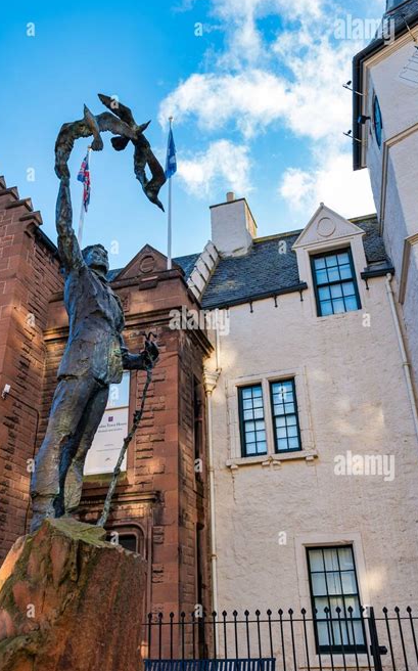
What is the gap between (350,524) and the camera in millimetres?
12379

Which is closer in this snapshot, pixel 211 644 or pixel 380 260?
pixel 211 644

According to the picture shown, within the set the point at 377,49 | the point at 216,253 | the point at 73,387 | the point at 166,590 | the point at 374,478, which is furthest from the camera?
the point at 216,253

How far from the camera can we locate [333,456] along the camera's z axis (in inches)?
520

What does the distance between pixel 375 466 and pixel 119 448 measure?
6079 mm

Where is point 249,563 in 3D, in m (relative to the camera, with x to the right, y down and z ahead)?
(0.98, 5.43, 12.74)

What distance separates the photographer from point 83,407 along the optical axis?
5.13 meters

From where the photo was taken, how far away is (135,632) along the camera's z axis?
4396 mm

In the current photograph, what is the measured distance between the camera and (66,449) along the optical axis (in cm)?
502

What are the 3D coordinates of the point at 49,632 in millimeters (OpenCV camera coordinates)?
(-1104, 2056, 3661)

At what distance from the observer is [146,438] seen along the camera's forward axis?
1216 cm

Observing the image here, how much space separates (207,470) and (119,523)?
3.25 meters

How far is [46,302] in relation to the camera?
1458 centimetres

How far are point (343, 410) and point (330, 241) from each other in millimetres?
5415

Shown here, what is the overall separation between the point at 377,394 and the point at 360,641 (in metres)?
5.56

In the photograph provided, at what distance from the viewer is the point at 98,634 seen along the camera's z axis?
3926 mm

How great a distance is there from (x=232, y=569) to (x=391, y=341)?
696cm

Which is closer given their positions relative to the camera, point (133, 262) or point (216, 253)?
point (133, 262)

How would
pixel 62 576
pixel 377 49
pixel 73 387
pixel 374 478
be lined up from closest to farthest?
pixel 62 576 < pixel 73 387 < pixel 374 478 < pixel 377 49

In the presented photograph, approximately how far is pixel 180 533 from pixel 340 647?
14.1 feet

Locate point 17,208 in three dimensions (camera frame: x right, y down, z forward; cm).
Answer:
(-509, -339, 1430)

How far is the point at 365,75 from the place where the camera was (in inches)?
634
